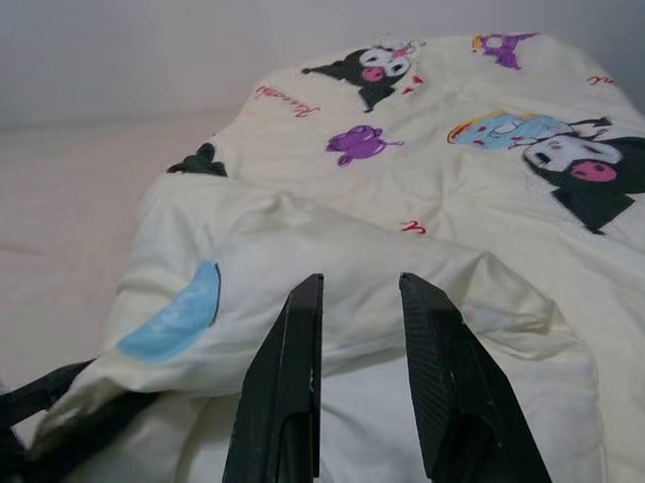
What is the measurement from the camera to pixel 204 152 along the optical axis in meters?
0.621

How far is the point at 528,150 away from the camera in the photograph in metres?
0.470

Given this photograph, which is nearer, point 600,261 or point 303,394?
point 303,394

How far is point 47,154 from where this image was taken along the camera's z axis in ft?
3.060

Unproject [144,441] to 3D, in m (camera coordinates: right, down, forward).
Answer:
(-0.103, 0.118, 0.234)

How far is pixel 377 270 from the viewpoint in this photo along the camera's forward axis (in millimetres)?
244

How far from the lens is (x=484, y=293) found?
24.6 cm

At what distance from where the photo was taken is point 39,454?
196mm

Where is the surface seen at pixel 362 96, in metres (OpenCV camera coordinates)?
(0.068, -0.246, 0.712)

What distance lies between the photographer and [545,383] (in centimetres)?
23.7

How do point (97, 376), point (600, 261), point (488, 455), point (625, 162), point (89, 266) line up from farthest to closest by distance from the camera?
point (89, 266) → point (625, 162) → point (600, 261) → point (97, 376) → point (488, 455)

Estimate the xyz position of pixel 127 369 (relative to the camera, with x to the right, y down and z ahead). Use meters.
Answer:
(-0.101, 0.068, 0.209)

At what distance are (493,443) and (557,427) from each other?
0.195 meters

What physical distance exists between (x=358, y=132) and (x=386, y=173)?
0.137m

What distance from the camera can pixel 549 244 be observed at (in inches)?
13.58

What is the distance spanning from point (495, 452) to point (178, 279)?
35.4 cm

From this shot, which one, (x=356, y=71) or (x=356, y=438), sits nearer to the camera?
(x=356, y=438)

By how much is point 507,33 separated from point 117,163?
81.9cm

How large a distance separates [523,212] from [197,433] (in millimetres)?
335

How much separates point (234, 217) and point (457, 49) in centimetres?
61.9

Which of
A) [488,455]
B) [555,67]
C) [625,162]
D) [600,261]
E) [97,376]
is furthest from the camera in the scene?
[555,67]

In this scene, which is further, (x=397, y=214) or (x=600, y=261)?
(x=397, y=214)

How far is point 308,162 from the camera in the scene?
1.822ft
